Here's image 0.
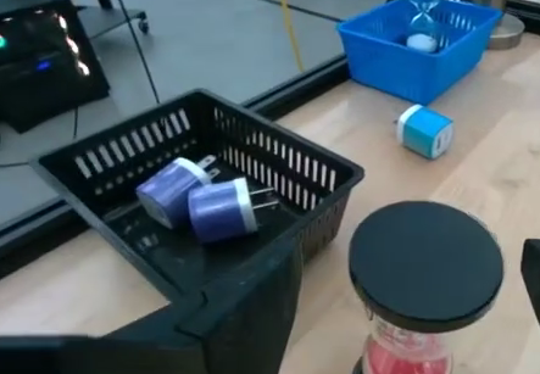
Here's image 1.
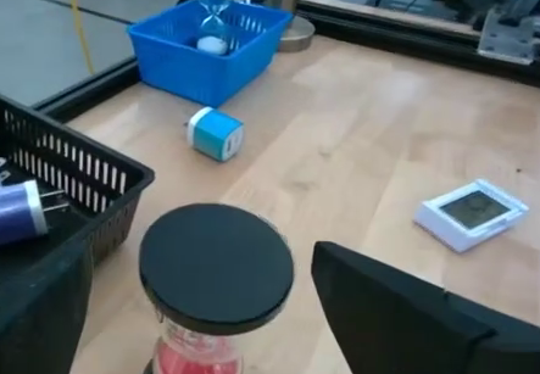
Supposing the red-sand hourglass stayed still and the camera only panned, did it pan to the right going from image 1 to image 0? No
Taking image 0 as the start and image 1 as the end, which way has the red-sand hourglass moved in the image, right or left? Left
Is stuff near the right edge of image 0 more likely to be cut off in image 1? No
